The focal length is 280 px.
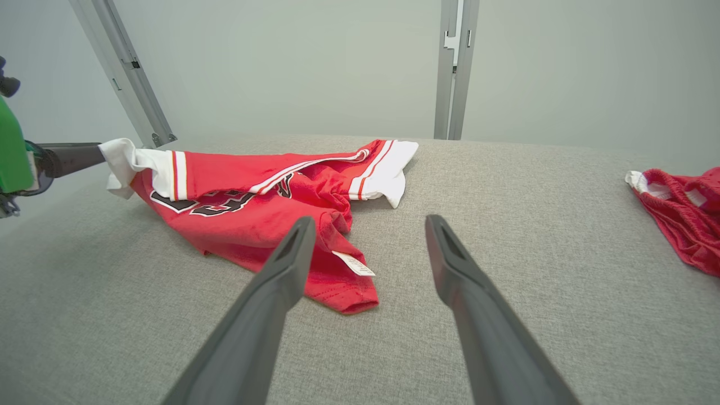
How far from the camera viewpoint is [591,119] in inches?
25.47

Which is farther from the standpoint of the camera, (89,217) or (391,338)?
(89,217)

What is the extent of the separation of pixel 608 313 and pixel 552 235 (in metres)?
0.079

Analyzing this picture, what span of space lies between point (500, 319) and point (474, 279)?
0.043ft

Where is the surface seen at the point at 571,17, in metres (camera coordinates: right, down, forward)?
(0.443, -0.384, 0.552)

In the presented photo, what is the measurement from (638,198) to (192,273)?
18.75 inches

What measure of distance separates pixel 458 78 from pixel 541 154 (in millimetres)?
369

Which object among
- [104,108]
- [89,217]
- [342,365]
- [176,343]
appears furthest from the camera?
[104,108]

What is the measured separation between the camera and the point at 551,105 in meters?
0.655

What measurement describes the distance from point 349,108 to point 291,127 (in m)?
0.210

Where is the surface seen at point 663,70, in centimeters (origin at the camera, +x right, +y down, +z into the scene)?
(64.8, -28.0, 54.8)

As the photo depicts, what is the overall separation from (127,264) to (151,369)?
0.131 m

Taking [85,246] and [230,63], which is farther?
[230,63]

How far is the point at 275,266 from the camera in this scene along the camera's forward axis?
0.083 m

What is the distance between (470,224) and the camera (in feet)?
0.912

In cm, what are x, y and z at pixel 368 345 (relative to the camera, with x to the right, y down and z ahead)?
(0.7, 10.3, 19.9)

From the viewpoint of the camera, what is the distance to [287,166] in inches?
13.70

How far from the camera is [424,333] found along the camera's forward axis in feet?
0.656

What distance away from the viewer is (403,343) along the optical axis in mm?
197

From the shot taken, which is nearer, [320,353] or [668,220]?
[320,353]

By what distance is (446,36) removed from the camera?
2.098 ft

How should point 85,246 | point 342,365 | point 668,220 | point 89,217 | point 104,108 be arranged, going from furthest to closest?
point 104,108
point 89,217
point 85,246
point 668,220
point 342,365

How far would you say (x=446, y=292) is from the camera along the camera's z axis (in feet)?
0.277
